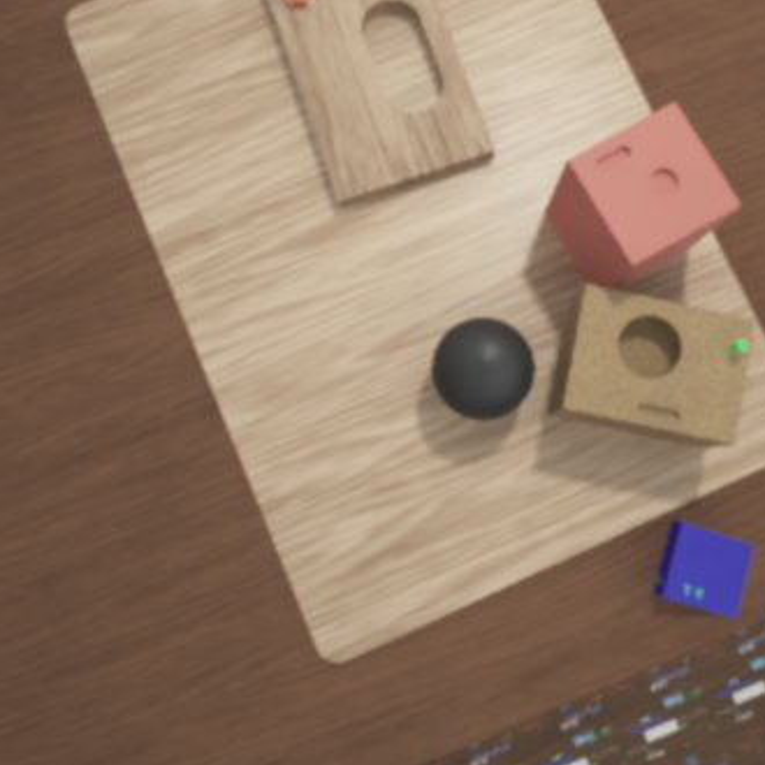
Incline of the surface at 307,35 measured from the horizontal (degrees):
0
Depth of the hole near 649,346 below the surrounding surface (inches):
0.6
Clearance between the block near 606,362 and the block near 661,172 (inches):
0.2
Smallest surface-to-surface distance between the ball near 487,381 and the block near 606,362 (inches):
0.6
